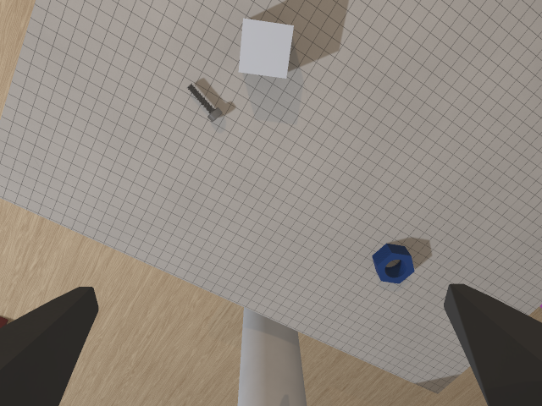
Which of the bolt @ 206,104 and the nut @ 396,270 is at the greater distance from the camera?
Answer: The nut
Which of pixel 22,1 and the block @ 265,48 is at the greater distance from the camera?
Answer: Pixel 22,1
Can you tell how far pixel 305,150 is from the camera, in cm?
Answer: Approx. 30.0 cm
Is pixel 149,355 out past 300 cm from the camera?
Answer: Nope
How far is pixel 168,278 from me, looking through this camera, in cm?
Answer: Approx. 124.2 cm
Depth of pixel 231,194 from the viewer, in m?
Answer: Approx. 0.316 m
